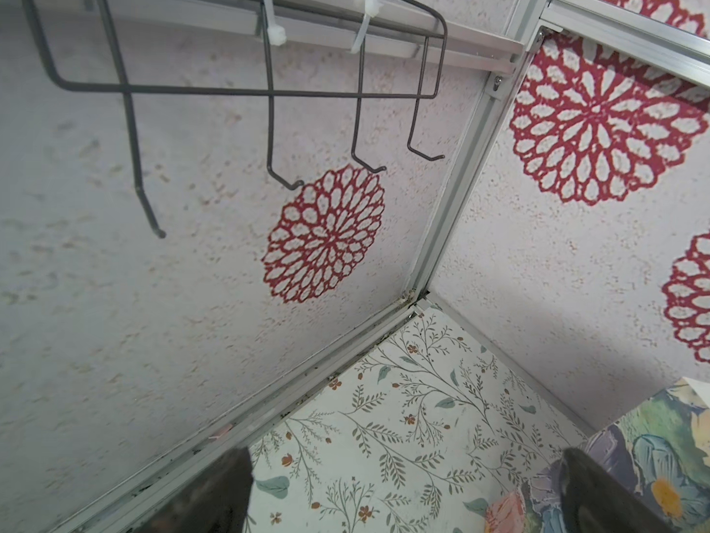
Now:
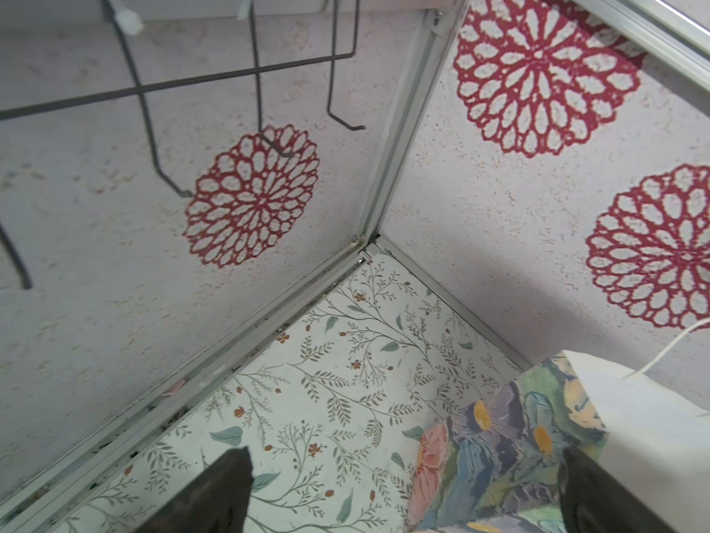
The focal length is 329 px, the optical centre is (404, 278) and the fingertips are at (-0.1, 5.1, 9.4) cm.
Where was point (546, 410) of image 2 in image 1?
[667, 456]
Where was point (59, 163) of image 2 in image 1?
[182, 169]
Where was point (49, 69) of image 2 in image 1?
[197, 82]
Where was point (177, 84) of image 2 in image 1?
[301, 95]
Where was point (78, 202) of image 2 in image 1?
[187, 209]
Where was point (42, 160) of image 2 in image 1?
[170, 164]
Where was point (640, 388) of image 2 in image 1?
out of view
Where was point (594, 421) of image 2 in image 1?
out of view
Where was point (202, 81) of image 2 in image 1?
[320, 96]
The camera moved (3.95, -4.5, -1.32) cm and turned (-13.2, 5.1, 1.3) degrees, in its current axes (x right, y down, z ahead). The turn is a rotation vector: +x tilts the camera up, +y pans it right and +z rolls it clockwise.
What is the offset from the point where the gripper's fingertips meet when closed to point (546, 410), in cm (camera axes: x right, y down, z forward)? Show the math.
Match in image 1: (667, 456)
Lens distortion: small
With the camera's turn undone = (667, 456) rotated by (13.2, -5.1, -1.3) degrees = (606, 355)
Parallax in x = 606 - 546 = 60 px
Pixels from centre = 606 - 404 = 202 px
Depth = (focal length * move right - pixels from centre * move ahead) / parallax = (329 * 3.95 - 202 * (-1.32)) / 60 = (1299.55 - (-266.64)) / 60 = 1566.19 / 60 = 26.1 cm
Right of the camera ≈ 11.4 cm
Down from the camera ≈ 9.9 cm
Offset = (right, down, depth) - fingertips = (11.4, 9.9, 26.1) - (-0.1, 5.1, 9.4) = (11.5, 4.8, 16.7) cm
If I closed now, would that point be between the fingertips? no
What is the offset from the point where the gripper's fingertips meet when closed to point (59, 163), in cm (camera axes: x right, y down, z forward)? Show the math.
Match in image 1: (182, 169)
Lens distortion: small
With the camera's turn undone = (182, 169) rotated by (13.2, -5.1, -1.3) degrees = (102, 70)
Parallax in y = 70 - 163 = -93 px
Pixels from centre = 70 - 278 = -208 px
Depth = (focal length * move down - pixels from centre * move ahead) / parallax = (329 * (-4.5) - (-208) * (-1.32)) / (-93) = (-1480.5 - 274.56) / (-93) = -1755.06 / (-93) = 18.9 cm
Right of the camera ≈ -19.9 cm
Down from the camera ≈ -6.2 cm
Offset = (right, down, depth) - fingertips = (-19.9, -6.2, 18.9) - (-0.1, 5.1, 9.4) = (-19.8, -11.3, 9.5) cm
If I closed now, would that point be between the fingertips? no
